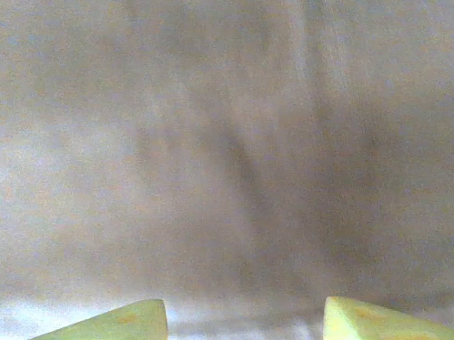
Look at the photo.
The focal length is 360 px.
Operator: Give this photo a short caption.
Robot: Gripper over a soft, creased surface
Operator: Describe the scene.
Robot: A blurry, greyish-brown surface that looks like wrinkled cloth fills most of the view. Two yellow-green gripper fingertips poke in at the bottom edge, one on the left and one on the right.
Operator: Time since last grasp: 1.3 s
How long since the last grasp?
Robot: 1.3 s
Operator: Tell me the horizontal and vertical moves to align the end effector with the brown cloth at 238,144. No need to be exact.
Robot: Go 2mm to the left and 30mm up.
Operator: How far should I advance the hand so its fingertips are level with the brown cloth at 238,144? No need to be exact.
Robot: 48mm.
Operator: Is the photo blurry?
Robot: Yes, the photo is blurry.
